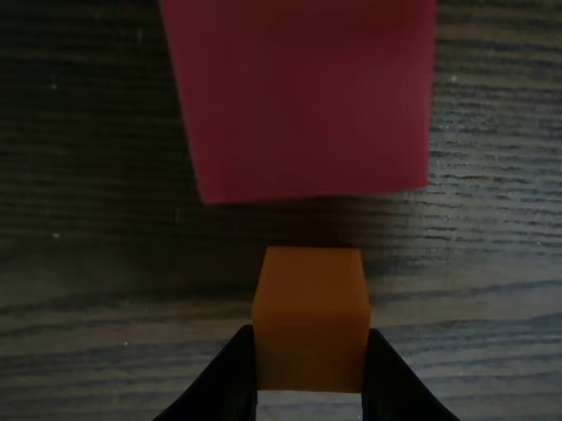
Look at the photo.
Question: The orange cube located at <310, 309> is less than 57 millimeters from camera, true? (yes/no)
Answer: No.

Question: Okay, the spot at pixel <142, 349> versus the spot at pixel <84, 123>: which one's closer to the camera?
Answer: The spot at pixel <84, 123>.

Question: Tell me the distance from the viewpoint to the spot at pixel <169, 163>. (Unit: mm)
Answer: ~98 millimeters.

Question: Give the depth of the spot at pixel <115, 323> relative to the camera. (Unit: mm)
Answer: ~121 millimeters.

